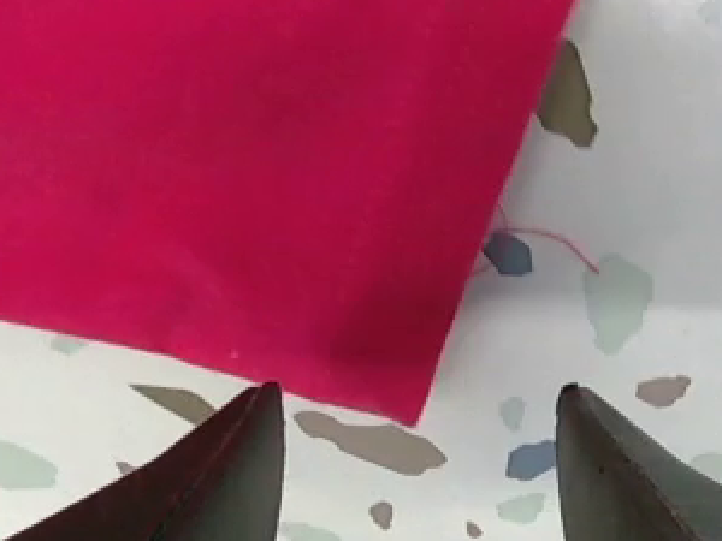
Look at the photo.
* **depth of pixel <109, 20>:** 14.4 centimeters
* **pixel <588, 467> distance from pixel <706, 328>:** 6.0 centimeters
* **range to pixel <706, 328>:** 16.7 centimeters
